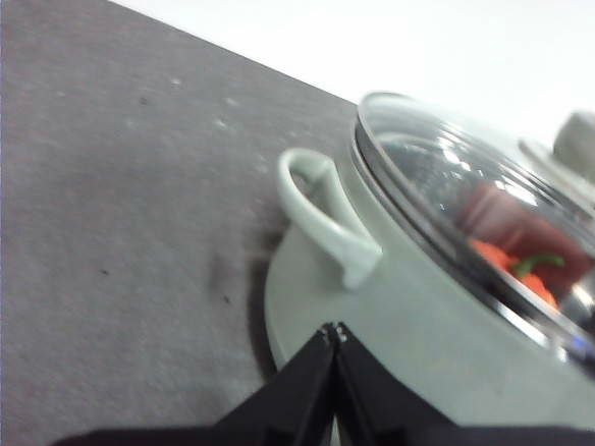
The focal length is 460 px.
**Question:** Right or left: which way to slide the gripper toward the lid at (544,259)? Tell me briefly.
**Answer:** Right, no doubt.

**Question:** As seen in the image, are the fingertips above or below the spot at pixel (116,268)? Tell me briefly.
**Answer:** In the image, the fingertips are below the spot at pixel (116,268).

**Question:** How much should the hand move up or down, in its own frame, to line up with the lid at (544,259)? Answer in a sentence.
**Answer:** It's 1.5 inches down.

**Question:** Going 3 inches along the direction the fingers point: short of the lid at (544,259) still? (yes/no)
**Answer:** Yes.

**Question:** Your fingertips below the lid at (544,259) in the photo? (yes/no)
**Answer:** Yes.

